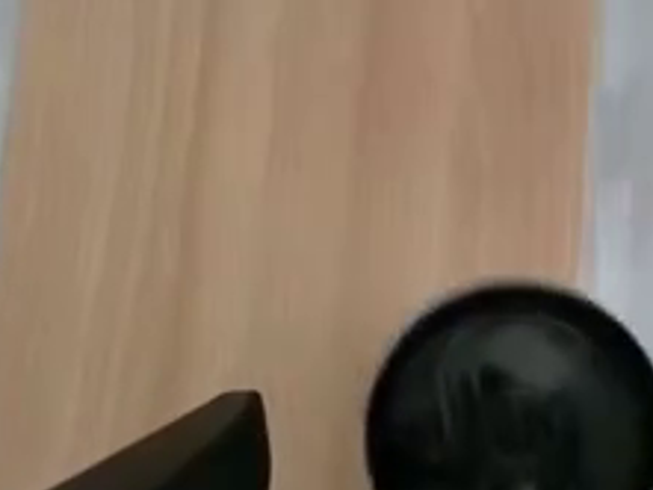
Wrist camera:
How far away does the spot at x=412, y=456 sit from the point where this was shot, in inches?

Estimated at 7 inches.

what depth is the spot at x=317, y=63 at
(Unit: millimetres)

Somewhere near 339 millimetres.

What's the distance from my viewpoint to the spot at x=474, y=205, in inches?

13 inches from the camera.

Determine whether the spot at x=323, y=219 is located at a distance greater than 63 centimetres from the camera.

no

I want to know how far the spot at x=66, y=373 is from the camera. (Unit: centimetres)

It's roughly 33 centimetres from the lens.

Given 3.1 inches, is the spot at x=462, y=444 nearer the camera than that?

no

